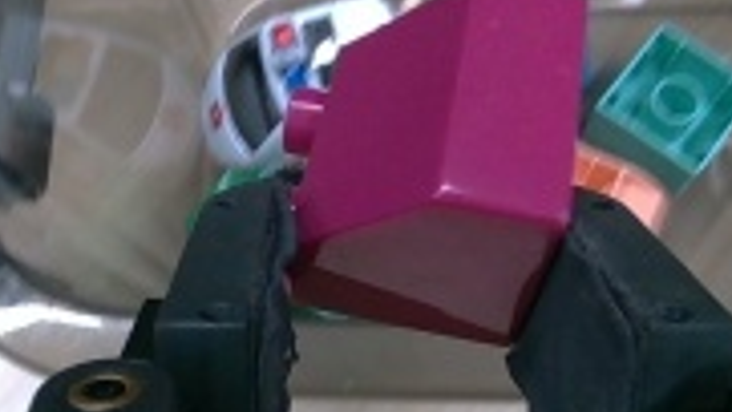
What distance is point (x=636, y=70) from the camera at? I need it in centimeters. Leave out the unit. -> 24.4
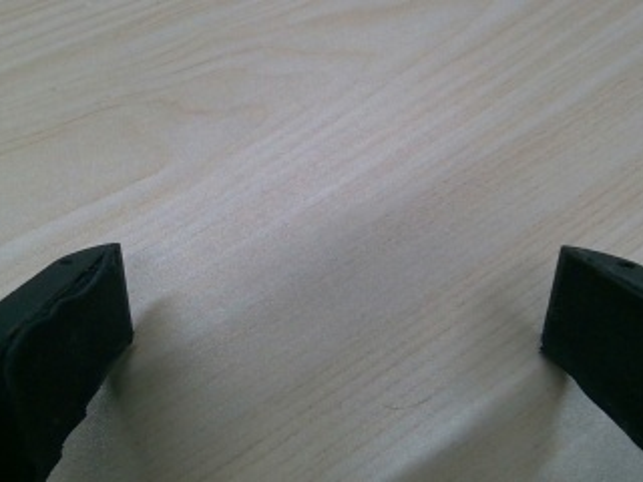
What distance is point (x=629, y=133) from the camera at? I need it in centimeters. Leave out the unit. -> 12.8
